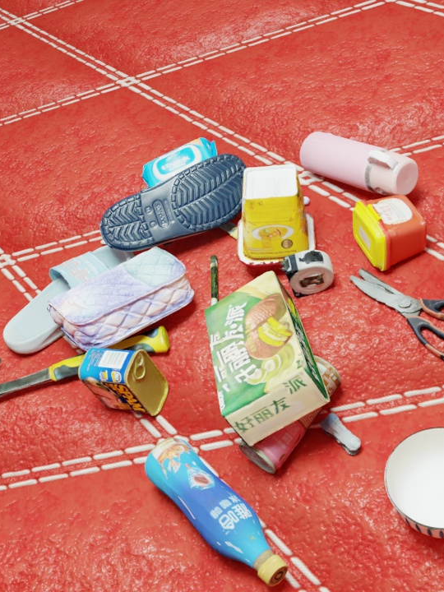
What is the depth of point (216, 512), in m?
0.844
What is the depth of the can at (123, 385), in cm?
102.1
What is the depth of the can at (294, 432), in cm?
92.9
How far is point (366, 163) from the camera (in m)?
1.097
